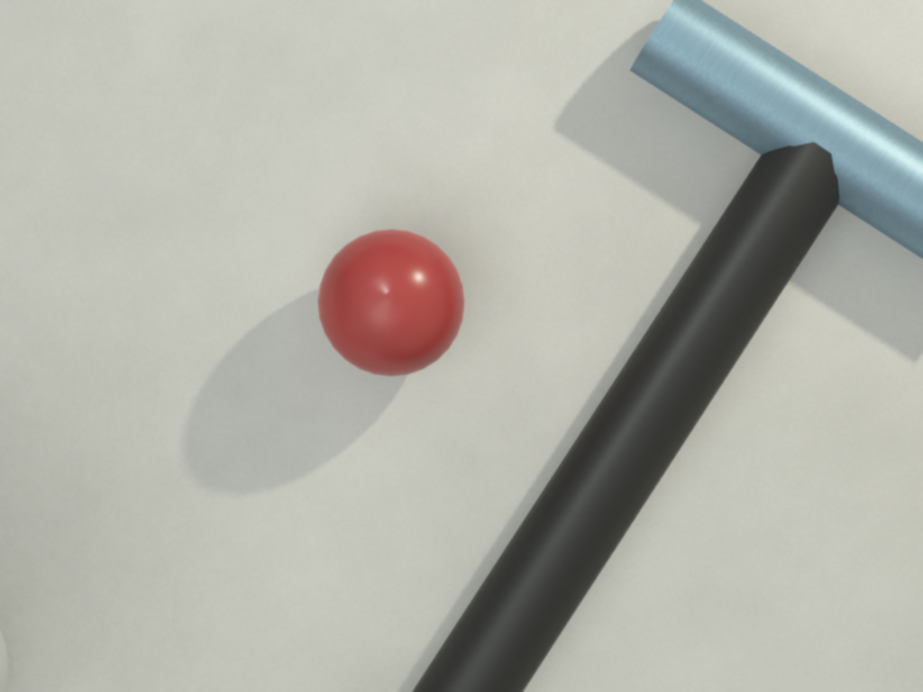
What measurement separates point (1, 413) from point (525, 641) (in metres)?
0.16

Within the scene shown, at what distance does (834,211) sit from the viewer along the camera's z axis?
0.71 m

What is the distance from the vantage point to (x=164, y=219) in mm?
722

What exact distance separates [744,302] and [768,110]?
52mm

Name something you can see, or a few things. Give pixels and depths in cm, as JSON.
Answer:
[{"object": "ball", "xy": [391, 302], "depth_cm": 68.0}]

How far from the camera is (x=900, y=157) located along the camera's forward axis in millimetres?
696

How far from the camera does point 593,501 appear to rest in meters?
0.69

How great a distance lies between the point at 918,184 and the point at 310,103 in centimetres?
16.8

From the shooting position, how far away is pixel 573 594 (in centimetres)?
69.3

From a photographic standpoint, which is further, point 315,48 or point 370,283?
point 315,48

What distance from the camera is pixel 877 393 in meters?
0.72

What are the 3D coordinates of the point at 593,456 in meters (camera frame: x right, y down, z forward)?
(0.035, 0.029, 0.693)

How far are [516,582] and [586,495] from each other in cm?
3.0

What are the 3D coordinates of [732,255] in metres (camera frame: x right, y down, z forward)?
(0.072, -0.024, 0.696)

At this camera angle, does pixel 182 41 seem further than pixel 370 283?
Yes

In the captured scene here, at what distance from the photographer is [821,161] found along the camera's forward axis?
2.286ft

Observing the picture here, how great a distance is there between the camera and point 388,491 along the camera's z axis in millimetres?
716
